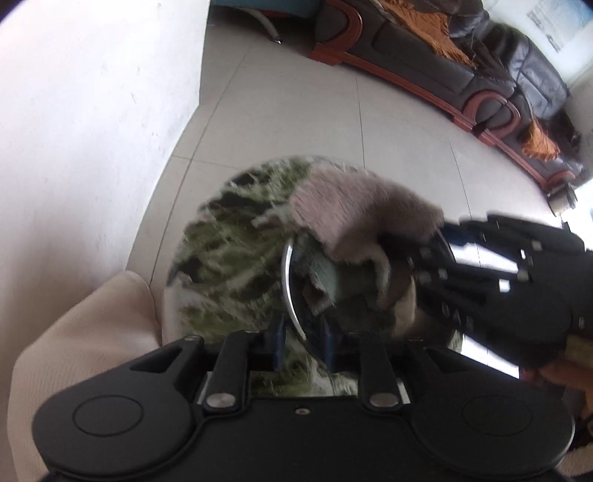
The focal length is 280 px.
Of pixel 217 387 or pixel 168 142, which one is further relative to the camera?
pixel 168 142

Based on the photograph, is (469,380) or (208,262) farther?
(208,262)

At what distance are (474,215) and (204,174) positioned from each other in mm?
1200

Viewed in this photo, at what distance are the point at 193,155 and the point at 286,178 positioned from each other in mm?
705

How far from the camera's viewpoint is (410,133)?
1.240 metres

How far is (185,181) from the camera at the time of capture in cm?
77.0

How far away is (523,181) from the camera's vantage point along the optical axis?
1.621 meters

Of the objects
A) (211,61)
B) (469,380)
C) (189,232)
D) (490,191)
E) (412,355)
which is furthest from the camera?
(490,191)

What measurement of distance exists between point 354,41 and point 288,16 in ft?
1.356

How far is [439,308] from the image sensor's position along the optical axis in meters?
0.130

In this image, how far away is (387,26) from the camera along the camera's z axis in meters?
1.009

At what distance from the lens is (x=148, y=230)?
681 millimetres

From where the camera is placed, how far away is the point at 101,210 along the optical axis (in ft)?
1.382

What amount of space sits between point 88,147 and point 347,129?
100.2 centimetres

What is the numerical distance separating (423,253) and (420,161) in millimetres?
1198

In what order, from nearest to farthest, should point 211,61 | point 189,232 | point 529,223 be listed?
point 529,223
point 189,232
point 211,61

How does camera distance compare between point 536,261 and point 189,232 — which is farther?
point 189,232

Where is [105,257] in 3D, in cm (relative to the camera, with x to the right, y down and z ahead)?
(-42.9, 0.9, 48.4)

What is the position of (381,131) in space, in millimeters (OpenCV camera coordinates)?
(358, -564, 1164)

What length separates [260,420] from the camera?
54 millimetres

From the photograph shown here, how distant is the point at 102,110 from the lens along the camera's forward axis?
12.49 inches

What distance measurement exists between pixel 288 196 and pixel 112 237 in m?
0.485

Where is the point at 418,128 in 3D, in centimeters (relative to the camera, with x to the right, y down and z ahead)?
(60.8, -66.5, 128.8)
